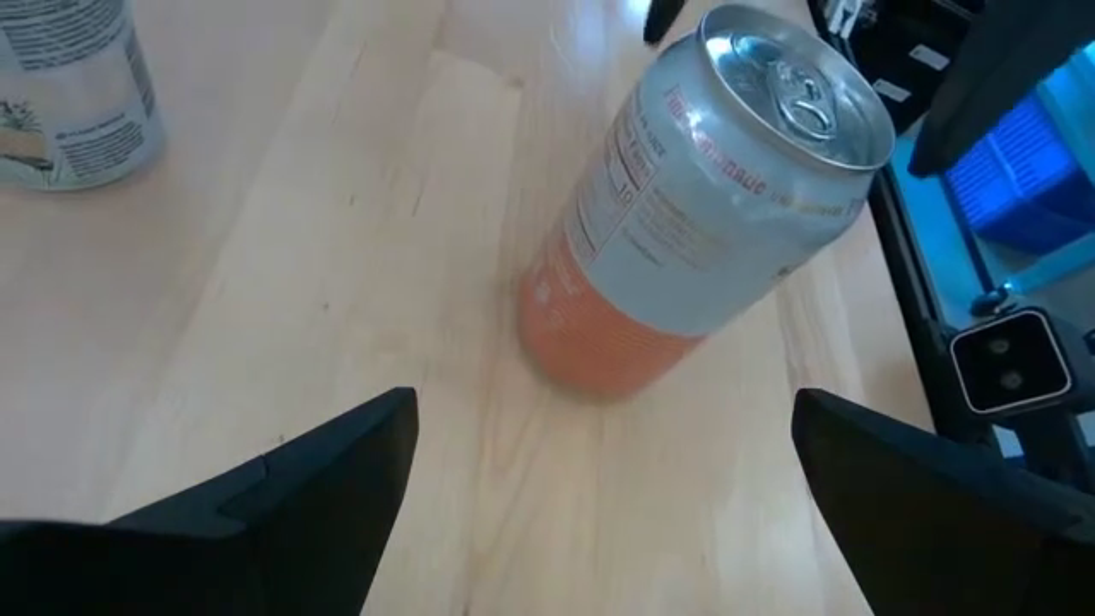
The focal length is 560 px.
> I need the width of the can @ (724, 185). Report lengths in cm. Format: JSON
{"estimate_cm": 5.8}
